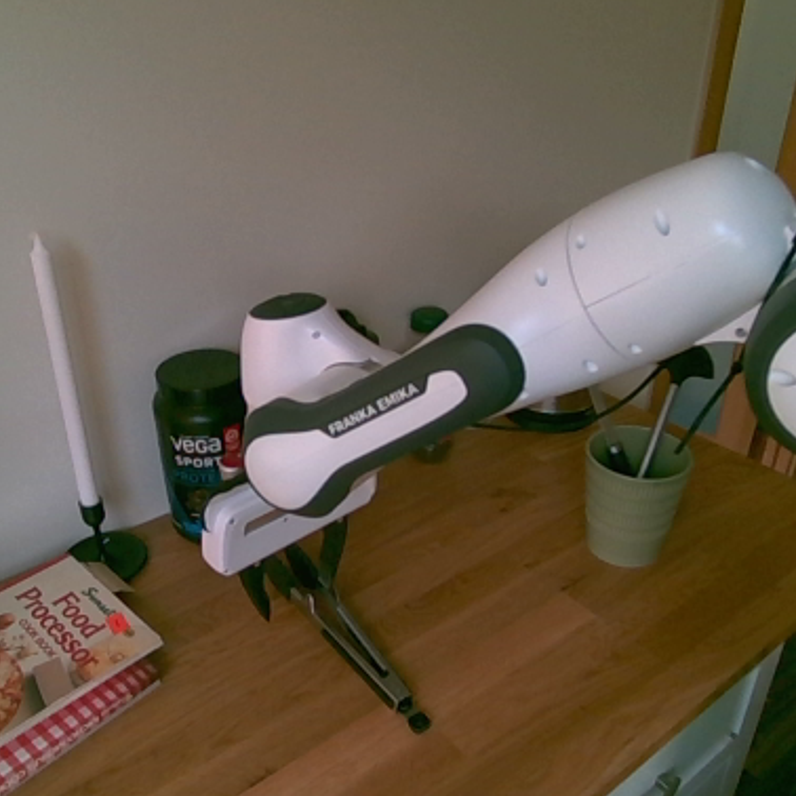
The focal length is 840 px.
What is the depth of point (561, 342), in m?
0.529
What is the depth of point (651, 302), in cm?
48.6
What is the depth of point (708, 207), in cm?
45.8
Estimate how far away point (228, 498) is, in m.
0.787
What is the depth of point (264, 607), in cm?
87.7
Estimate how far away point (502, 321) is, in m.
0.538
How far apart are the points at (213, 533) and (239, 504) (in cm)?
3.9
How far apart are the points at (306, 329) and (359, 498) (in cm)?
24.4
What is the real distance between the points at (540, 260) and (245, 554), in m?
0.423
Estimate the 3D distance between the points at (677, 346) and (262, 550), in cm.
45.8
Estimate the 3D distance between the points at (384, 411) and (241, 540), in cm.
27.9
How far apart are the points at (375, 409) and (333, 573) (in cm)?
39.2
